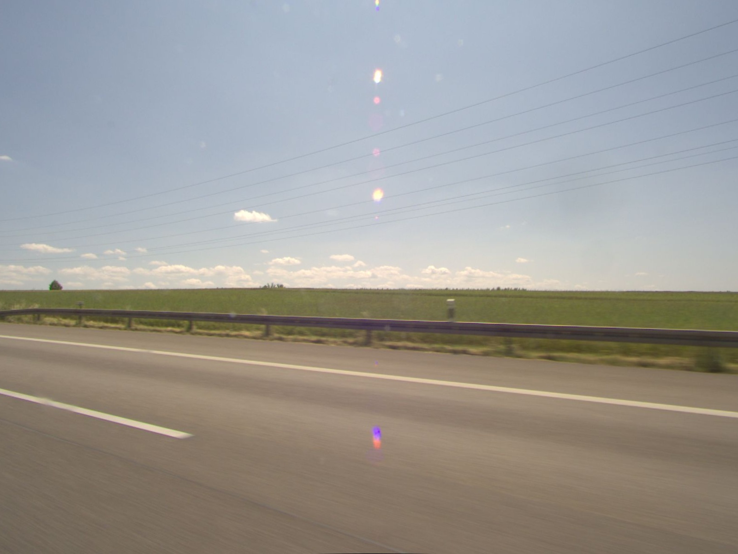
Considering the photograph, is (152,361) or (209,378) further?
(152,361)

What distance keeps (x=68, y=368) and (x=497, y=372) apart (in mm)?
8378

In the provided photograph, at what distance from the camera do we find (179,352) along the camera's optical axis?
11203mm

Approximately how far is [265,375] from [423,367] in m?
3.10

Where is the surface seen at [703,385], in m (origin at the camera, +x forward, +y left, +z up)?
(7.26, -5.41, -1.68)

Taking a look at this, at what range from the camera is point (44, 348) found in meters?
12.1

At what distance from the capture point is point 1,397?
642 centimetres

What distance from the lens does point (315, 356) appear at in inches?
414

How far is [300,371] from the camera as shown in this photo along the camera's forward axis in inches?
335

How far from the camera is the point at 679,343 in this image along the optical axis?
8992mm

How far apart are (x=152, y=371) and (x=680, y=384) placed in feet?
30.4

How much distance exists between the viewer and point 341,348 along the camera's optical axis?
473 inches

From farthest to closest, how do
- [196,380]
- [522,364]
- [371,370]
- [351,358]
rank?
[351,358]
[522,364]
[371,370]
[196,380]

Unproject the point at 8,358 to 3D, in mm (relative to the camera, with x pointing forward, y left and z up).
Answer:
(10284, 8167, -1778)

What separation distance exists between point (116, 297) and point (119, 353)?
119ft

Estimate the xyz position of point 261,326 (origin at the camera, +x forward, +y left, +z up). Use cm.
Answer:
(1555, 369, -163)

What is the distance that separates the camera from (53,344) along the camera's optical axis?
513 inches

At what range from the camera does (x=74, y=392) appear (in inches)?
265

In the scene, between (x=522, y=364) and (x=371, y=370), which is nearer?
(x=371, y=370)

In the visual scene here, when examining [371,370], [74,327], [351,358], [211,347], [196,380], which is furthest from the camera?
[74,327]

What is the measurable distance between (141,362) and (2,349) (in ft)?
17.0

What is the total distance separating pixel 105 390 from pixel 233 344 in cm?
628

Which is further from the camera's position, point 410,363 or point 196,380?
point 410,363
